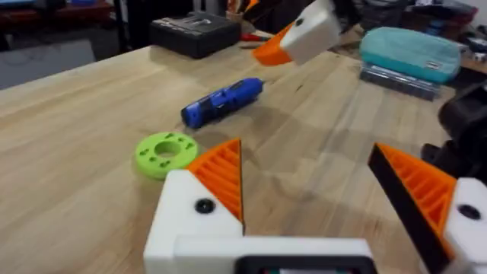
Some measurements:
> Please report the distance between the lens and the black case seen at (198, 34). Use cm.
From the lens, the black case seen at (198, 34) is about 69.6 centimeters away.
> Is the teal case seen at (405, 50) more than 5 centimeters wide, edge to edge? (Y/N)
Y
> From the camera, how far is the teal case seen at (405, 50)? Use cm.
Along the camera's viewing axis, the teal case seen at (405, 50) is 71.8 centimeters out.
